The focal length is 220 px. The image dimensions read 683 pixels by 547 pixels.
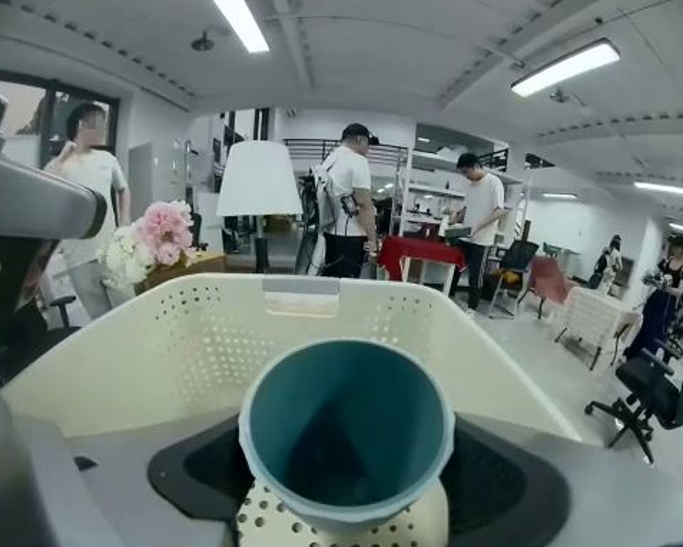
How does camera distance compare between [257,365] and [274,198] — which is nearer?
[257,365]

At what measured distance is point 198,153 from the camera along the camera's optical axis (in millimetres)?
2711

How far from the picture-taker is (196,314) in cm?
19.5

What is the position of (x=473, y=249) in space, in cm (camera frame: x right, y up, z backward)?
(136.5, 28.0, -204.8)

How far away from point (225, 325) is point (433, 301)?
0.203 meters

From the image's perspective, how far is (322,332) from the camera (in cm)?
20.3

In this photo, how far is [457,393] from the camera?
0.114 metres

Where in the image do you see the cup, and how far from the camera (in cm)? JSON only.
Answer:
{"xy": [347, 423], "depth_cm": 9.1}

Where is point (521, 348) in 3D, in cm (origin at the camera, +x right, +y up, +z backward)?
(172.1, -66.5, -158.8)

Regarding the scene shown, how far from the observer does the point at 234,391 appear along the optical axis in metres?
0.213

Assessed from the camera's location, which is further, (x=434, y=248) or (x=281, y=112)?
(x=281, y=112)

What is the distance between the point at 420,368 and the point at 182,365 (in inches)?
8.63

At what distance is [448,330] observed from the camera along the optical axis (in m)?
0.145

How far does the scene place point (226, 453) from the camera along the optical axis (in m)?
0.048

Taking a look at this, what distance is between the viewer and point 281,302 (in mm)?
200

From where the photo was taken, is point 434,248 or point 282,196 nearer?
point 282,196

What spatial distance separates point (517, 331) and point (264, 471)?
9.066 ft

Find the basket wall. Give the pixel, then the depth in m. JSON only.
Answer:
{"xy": [169, 345], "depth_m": 0.163}

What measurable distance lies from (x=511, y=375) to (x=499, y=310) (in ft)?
10.197
